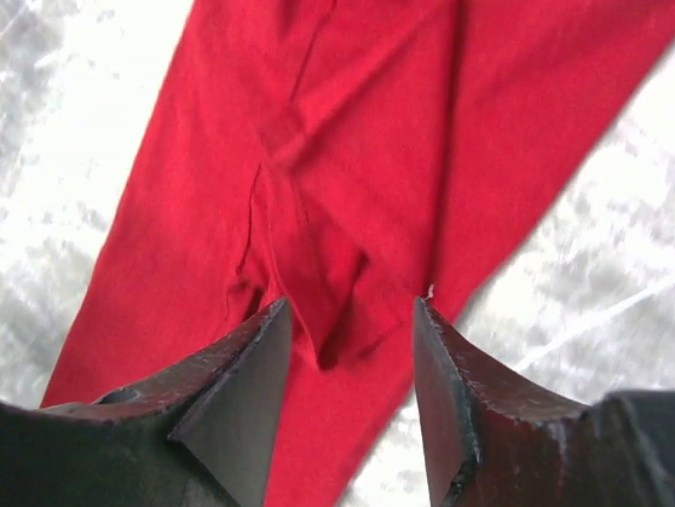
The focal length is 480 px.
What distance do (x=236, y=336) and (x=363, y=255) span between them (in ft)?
0.506

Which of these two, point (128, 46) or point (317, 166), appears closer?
point (317, 166)

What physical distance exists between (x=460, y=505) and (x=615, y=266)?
180mm

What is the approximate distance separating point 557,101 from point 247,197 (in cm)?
17.8

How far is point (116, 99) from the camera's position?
34.6 centimetres

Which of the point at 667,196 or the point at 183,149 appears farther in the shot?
the point at 183,149

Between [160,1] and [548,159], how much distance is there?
0.889 feet

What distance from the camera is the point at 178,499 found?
6.7 centimetres

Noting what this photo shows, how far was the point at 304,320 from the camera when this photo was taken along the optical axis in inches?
9.98

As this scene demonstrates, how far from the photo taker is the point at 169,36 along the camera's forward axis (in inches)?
12.61

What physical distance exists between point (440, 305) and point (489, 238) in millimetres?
42

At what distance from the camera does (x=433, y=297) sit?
0.247m

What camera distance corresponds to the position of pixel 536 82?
21.7cm

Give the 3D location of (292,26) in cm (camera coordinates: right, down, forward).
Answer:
(-2.5, -12.6, 26.4)

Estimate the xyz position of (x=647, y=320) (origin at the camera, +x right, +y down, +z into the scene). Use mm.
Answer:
(144, 31, 210)

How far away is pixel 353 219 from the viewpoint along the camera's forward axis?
26.1 centimetres

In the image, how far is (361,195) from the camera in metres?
0.259

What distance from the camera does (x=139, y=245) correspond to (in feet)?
1.112

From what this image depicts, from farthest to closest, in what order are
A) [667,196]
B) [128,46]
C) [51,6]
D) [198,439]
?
1. [51,6]
2. [128,46]
3. [667,196]
4. [198,439]

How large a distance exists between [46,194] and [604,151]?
0.394 metres

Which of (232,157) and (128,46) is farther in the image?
(128,46)

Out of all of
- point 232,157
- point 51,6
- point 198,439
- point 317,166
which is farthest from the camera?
point 51,6

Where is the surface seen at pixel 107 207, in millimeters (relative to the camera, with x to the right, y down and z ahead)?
(-169, -34, 358)
